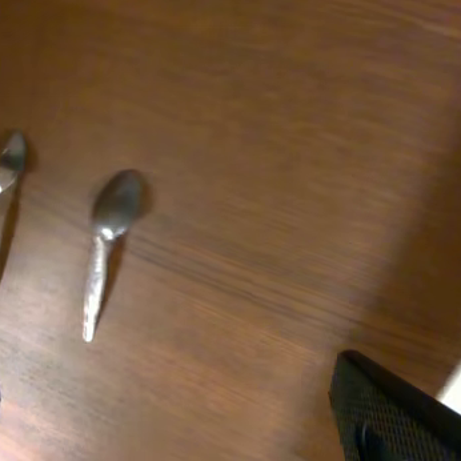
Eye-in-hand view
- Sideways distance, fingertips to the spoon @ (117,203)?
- In the left-right direction, the spoon @ (117,203) is displaced from the claw by 3.0 centimetres to the left.
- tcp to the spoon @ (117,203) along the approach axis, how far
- The along-axis distance from the fingertips to the spoon @ (117,203) works out to 17.0 centimetres.
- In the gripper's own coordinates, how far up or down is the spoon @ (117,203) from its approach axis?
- For the arm to point straight at the spoon @ (117,203), its up/down shift in gripper coordinates is 3.3 centimetres down.
